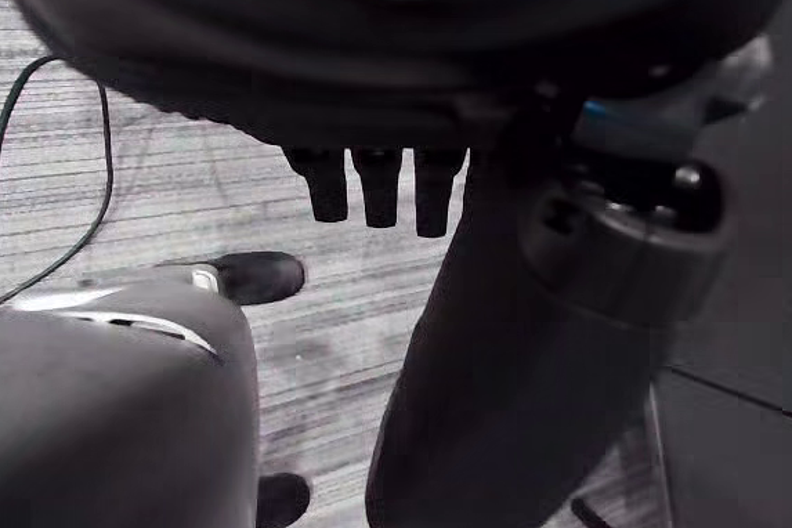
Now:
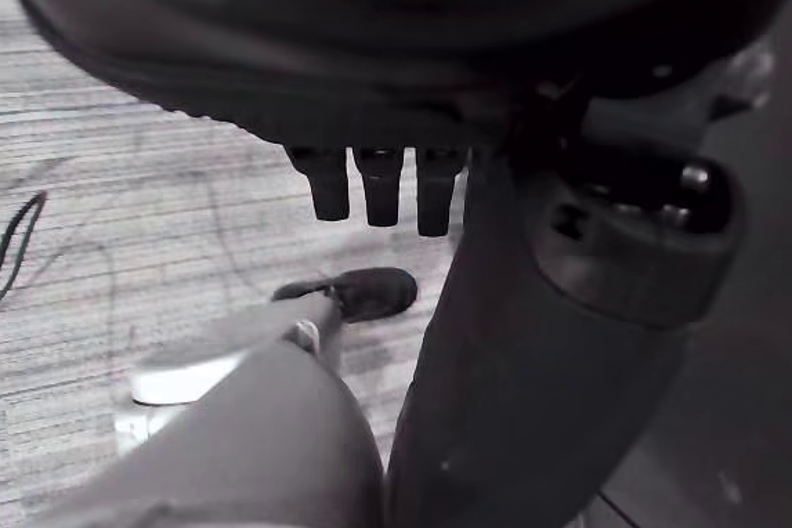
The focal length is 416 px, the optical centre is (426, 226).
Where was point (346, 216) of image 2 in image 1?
on the gripper
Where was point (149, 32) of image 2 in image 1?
on the gripper
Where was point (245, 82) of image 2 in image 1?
on the gripper
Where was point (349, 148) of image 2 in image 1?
on the gripper
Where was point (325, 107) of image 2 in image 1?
on the gripper
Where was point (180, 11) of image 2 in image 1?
on the gripper
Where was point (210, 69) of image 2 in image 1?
on the gripper
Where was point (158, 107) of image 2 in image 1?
on the gripper
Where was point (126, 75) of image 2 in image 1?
on the gripper
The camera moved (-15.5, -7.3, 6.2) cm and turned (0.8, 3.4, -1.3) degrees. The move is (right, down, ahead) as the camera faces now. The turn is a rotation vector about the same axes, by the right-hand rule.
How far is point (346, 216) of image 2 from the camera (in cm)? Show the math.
Match in image 1: it moves with the camera, so can't triangulate
Depth by eye ~ 6.8 cm
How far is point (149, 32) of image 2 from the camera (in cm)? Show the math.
Match in image 1: it moves with the camera, so can't triangulate
Depth by eye ~ 5.1 cm
